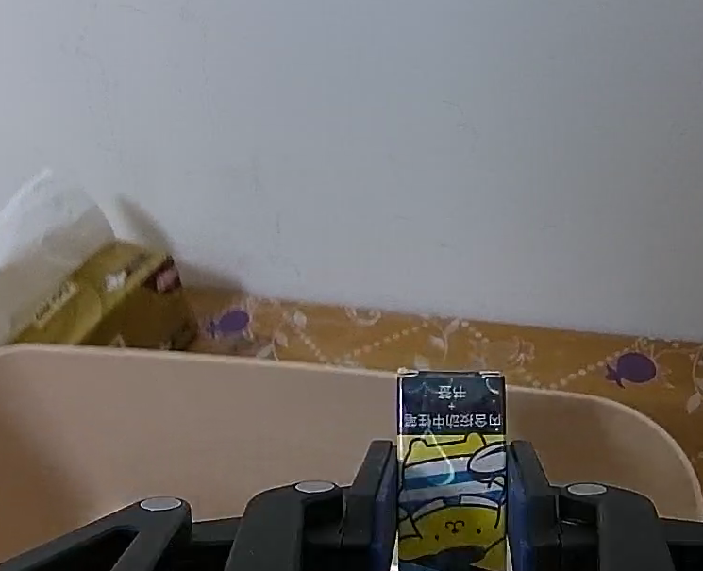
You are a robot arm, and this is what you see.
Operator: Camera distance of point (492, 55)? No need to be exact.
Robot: 0.29 meters
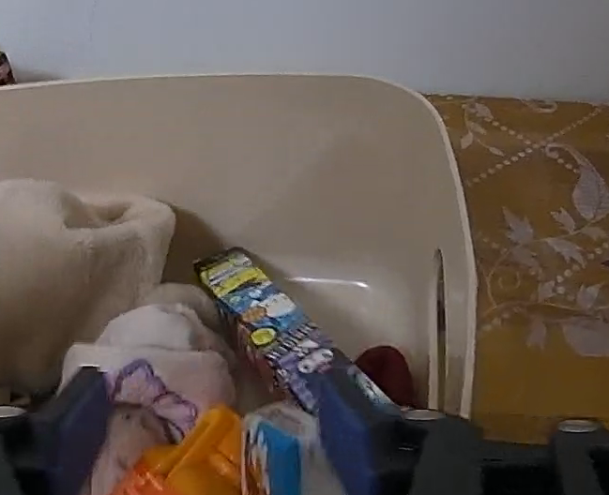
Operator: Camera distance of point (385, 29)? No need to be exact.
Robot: 0.41 meters
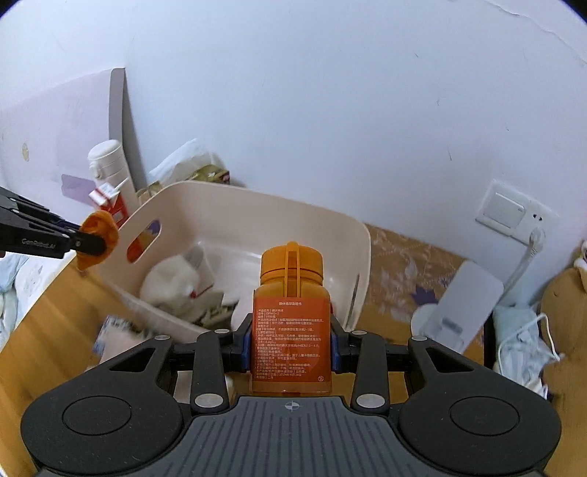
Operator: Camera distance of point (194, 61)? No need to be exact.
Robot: 0.40 meters
